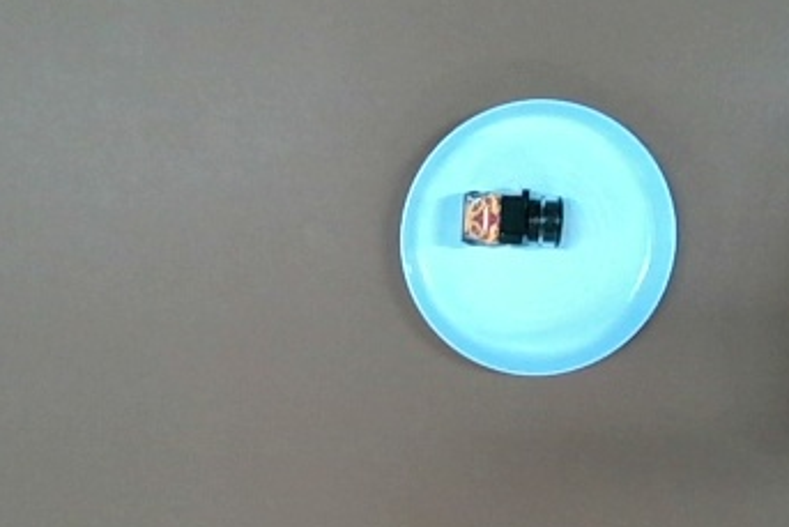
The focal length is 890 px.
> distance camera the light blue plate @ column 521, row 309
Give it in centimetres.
roughly 62.6 centimetres
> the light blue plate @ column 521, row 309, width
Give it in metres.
roughly 0.186 metres
